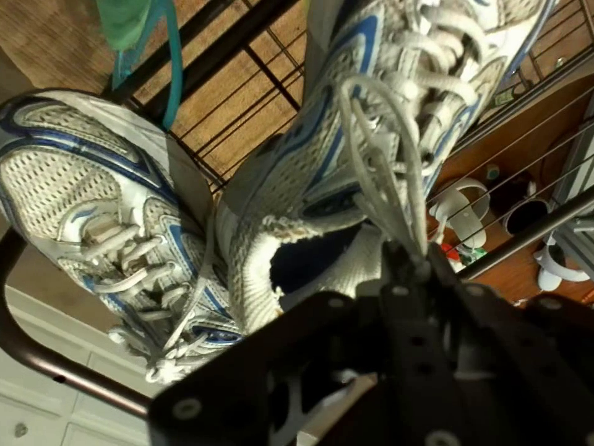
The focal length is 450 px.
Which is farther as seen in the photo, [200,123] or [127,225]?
[200,123]

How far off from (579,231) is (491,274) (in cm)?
18.6

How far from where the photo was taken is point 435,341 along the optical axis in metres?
0.096

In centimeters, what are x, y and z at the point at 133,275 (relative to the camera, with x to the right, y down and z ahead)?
(-9.6, 3.1, 27.3)

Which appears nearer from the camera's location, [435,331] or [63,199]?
[435,331]

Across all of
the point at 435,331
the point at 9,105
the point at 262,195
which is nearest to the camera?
the point at 435,331

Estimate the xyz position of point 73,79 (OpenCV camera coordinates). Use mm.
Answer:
(-271, -175, 574)

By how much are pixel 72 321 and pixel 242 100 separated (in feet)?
5.144

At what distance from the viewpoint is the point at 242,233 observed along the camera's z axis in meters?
0.205

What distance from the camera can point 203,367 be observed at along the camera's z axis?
97 mm

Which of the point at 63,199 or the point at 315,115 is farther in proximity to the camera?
the point at 63,199

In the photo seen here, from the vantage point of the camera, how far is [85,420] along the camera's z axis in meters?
1.629

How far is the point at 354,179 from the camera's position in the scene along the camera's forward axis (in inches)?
6.26

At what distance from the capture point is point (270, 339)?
0.345ft

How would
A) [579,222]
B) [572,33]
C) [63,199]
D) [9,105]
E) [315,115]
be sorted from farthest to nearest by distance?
[579,222]
[572,33]
[63,199]
[9,105]
[315,115]

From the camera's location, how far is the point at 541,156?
70.6cm

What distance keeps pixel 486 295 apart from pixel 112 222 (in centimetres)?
21.5

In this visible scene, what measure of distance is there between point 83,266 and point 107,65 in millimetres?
376

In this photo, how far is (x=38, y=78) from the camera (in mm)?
571

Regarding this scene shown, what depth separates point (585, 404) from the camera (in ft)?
0.242

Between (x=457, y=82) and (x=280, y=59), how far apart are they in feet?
1.464

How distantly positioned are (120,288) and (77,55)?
1.327 ft

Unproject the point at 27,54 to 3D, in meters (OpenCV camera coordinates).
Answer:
(-0.313, -0.197, 0.552)
